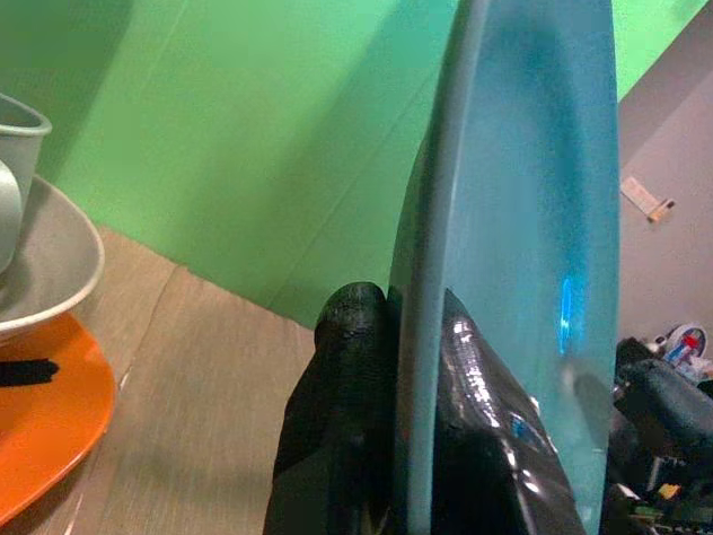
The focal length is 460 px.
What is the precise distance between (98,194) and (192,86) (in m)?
0.122

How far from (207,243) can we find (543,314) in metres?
0.326

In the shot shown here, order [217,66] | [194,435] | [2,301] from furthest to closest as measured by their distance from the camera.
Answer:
[217,66] > [194,435] > [2,301]

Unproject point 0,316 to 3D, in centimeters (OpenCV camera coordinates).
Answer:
(-17.6, 2.4, 22.9)

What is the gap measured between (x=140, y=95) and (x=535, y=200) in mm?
322

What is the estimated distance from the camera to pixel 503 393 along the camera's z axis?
0.065 meters

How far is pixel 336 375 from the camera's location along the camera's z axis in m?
0.067

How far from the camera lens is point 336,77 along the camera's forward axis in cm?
38.5

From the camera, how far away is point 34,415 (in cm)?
22.6

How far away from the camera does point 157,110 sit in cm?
36.7

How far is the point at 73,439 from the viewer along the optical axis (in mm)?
223

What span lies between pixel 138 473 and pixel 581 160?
0.263m

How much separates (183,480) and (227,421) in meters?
0.061

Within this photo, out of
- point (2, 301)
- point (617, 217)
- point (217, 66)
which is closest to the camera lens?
point (617, 217)

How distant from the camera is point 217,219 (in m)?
0.420

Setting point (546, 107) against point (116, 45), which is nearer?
point (546, 107)

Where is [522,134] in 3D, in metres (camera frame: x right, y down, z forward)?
(0.056, -0.044, 0.152)

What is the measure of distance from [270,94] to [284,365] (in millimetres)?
235

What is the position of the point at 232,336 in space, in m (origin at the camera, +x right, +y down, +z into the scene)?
(-0.108, 0.061, 0.405)

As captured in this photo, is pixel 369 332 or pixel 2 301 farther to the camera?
pixel 2 301

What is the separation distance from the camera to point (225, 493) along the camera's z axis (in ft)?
0.881

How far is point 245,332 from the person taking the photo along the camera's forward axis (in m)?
0.422

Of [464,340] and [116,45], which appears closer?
[464,340]
